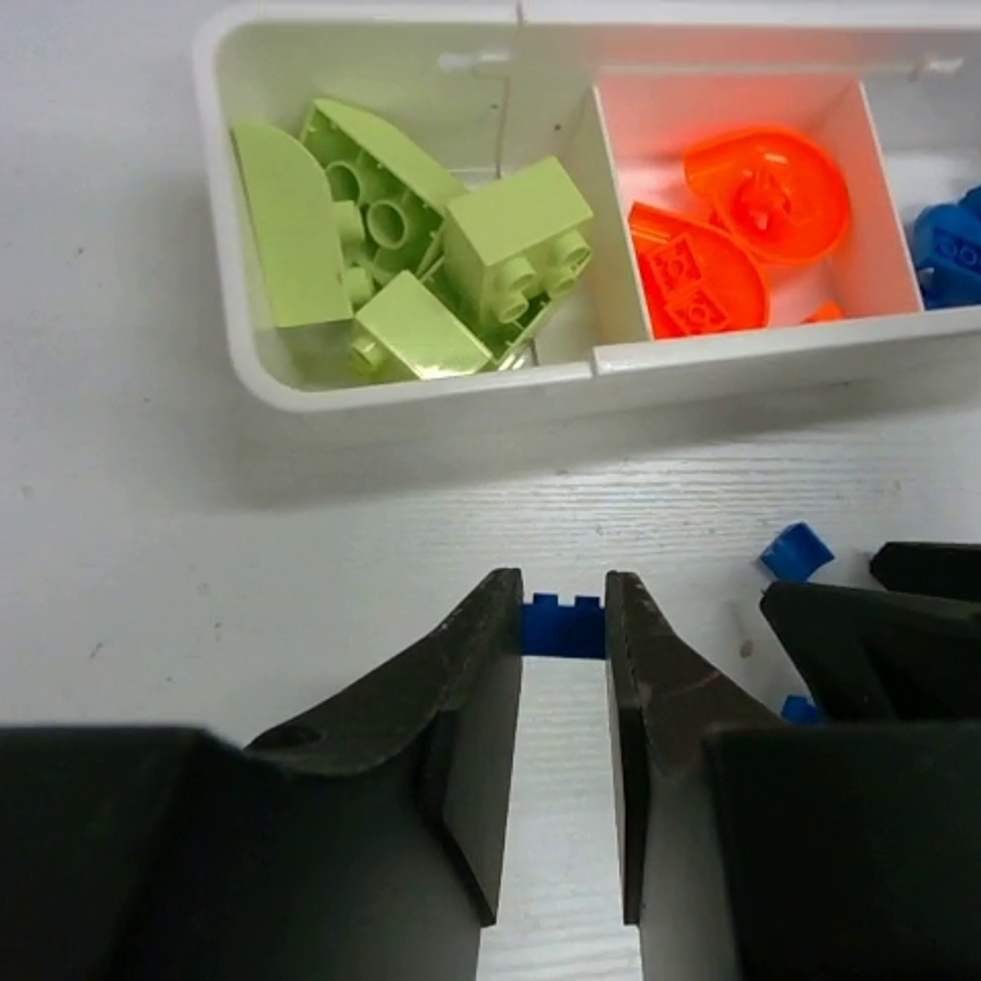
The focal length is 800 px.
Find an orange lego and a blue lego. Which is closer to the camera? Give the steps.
Orange lego: pixel (773, 189), depth ≈ 25.4 cm
Blue lego: pixel (554, 632), depth ≈ 14.7 cm
Comparison: 14.7 < 25.4
Closer to the camera: blue lego
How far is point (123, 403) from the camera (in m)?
0.22
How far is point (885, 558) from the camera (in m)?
0.26
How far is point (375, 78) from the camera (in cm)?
20.7
